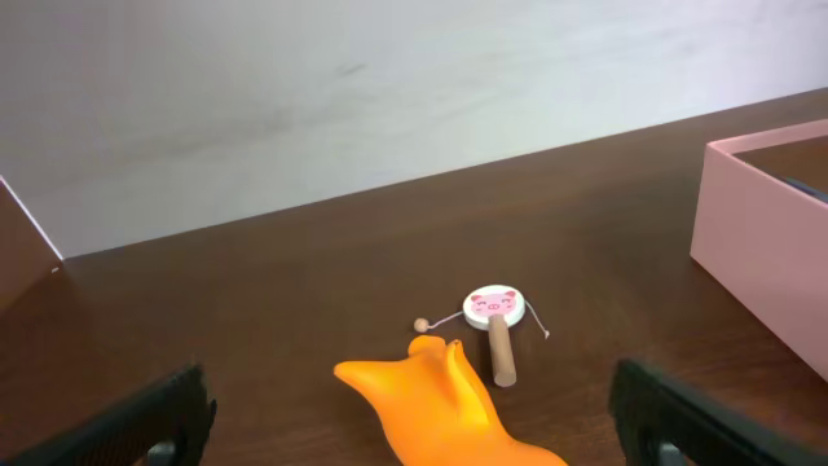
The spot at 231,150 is 10.6 cm above the tabletop.
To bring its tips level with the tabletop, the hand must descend 17.0 cm.
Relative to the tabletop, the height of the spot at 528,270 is 0.0 cm.
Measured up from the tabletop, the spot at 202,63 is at 22.3 cm.
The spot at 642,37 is 12.5 cm above the tabletop.
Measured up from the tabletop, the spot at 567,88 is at 8.1 cm.
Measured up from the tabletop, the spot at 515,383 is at 0.0 cm.
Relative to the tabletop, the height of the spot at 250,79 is 19.0 cm.
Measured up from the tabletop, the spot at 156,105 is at 18.8 cm.
